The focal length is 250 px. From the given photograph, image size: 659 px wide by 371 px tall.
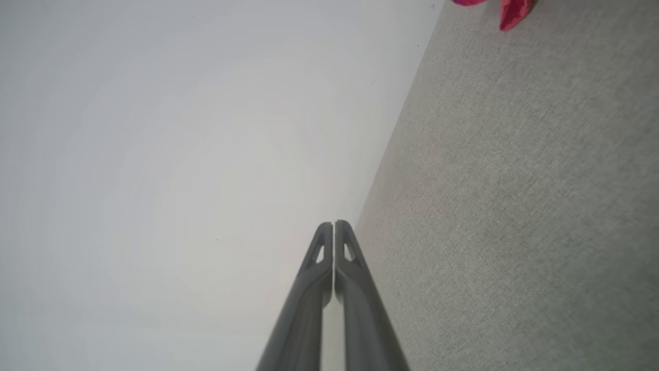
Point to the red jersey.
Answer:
(512, 12)

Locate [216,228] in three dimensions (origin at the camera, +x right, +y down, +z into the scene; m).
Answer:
(-0.277, 0.105, 0.623)

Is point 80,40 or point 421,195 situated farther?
point 80,40

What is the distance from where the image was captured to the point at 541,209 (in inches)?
5.36

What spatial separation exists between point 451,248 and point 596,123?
122 millimetres

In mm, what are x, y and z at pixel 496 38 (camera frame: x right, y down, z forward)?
(130, -114, 189)

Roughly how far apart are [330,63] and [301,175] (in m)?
0.25

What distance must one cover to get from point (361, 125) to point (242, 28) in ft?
0.98

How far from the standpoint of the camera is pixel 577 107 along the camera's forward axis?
0.405 ft

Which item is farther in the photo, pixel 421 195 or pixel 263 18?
pixel 263 18

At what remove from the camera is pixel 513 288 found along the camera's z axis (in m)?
0.15

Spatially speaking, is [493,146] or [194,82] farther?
[194,82]

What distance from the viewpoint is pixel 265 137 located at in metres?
0.54

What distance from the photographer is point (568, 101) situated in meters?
0.13

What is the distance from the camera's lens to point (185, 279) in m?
0.68

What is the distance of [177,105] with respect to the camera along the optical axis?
479mm

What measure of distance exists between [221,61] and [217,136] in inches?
5.74

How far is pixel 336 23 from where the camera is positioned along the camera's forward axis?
47.1 cm
